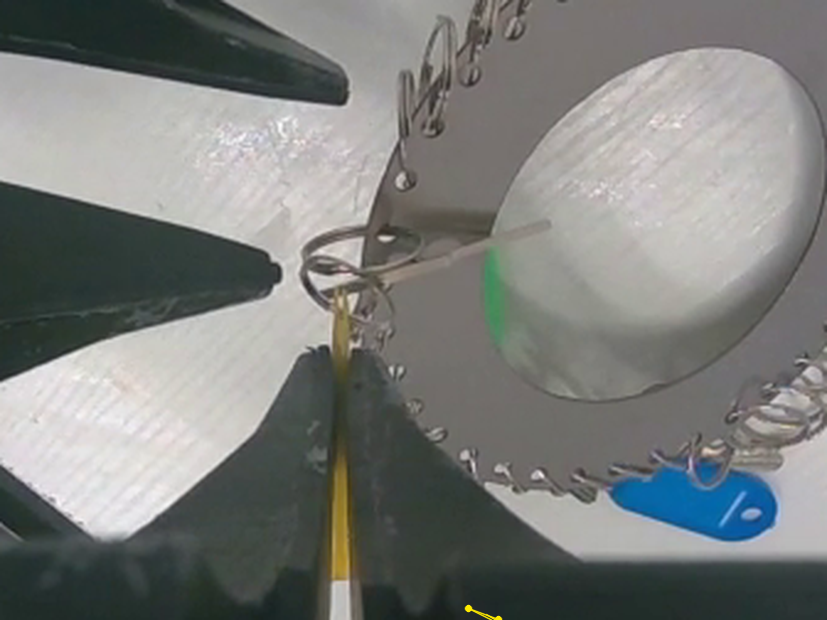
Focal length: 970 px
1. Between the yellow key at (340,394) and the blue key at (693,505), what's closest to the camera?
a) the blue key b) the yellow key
b
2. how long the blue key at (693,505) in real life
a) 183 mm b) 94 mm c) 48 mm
c
